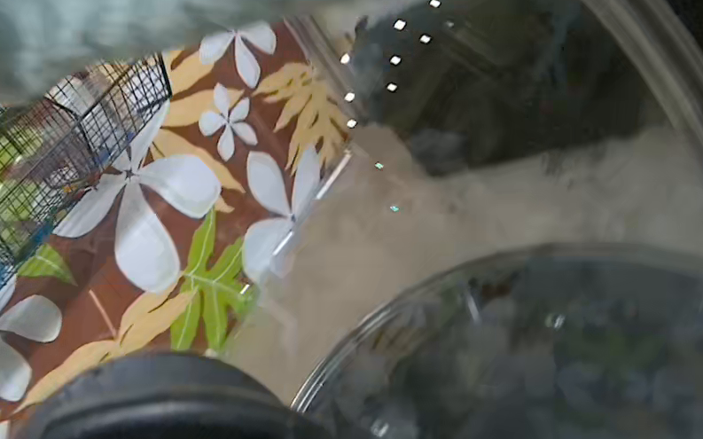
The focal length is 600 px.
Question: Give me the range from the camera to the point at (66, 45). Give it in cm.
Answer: Roughly 8 cm.

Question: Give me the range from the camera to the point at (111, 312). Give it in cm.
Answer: Roughly 65 cm.

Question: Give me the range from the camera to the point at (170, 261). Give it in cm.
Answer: Roughly 72 cm.

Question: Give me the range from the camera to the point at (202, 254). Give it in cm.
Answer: Roughly 76 cm.

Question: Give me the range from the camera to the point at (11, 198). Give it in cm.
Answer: Roughly 56 cm.

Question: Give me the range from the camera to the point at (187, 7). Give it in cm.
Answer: Roughly 8 cm.

